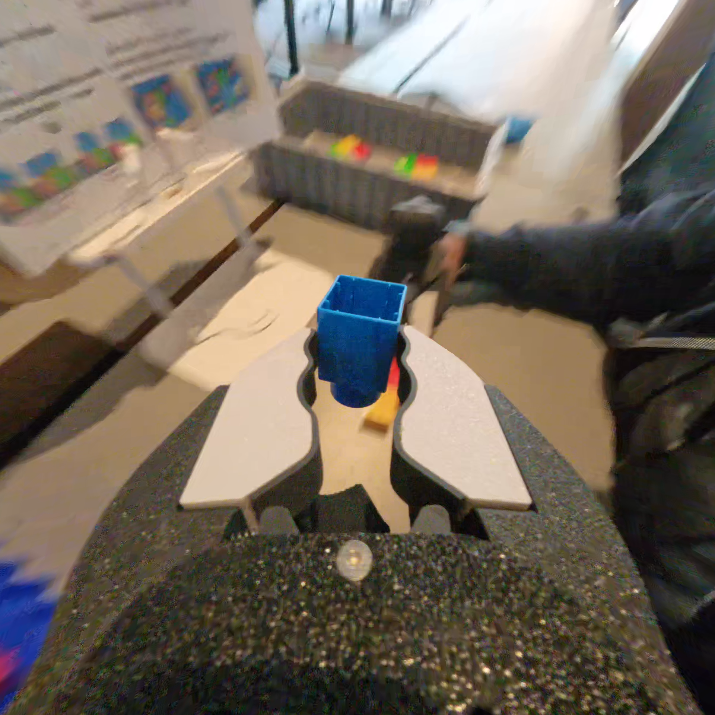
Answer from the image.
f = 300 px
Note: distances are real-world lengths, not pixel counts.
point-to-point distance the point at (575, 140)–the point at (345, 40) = 3.453 m
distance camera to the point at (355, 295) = 0.139 m
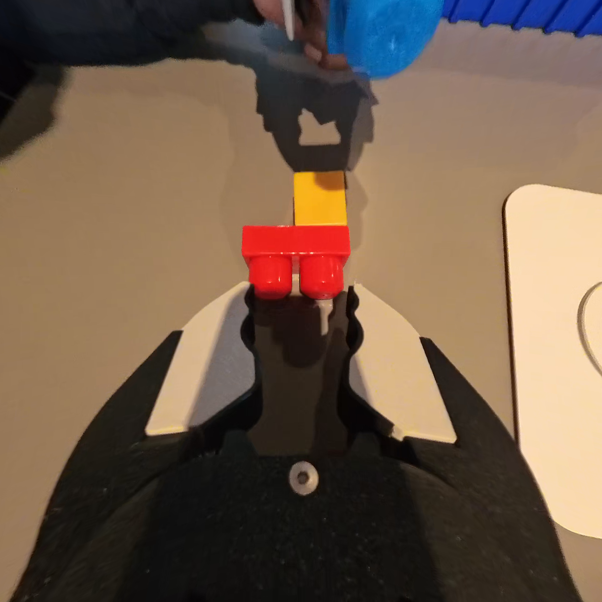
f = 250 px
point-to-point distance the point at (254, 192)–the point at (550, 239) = 0.222 m
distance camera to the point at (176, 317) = 0.164 m
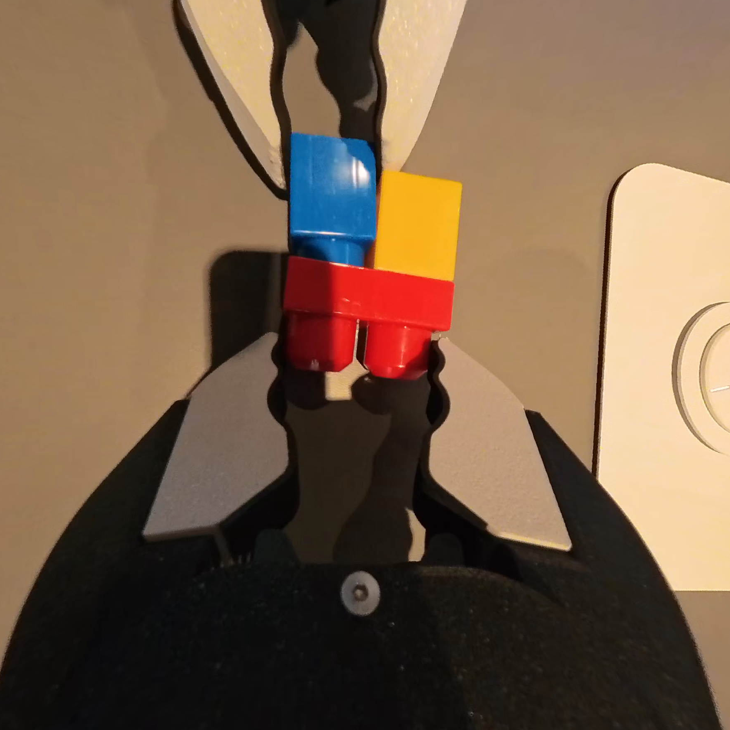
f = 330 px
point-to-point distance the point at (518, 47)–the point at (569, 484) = 0.223 m
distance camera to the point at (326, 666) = 0.044 m
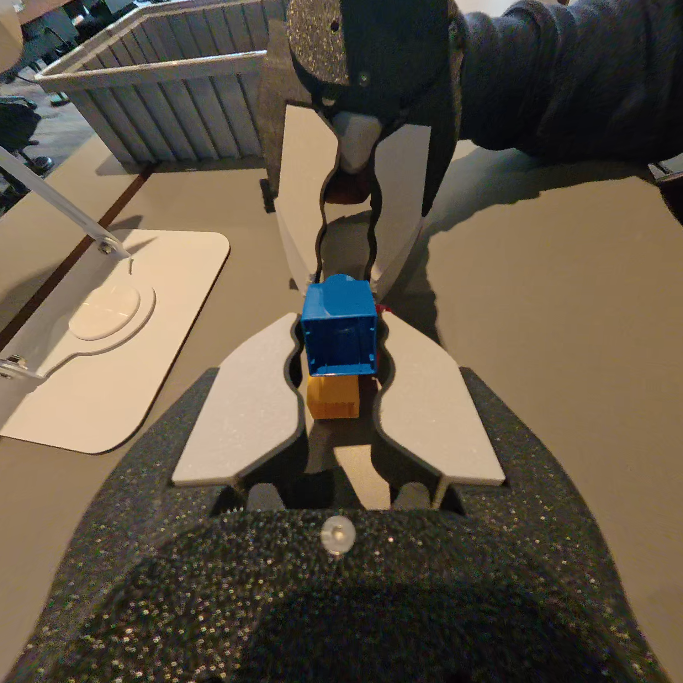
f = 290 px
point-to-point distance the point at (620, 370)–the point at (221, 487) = 0.250 m
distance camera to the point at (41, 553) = 0.176 m
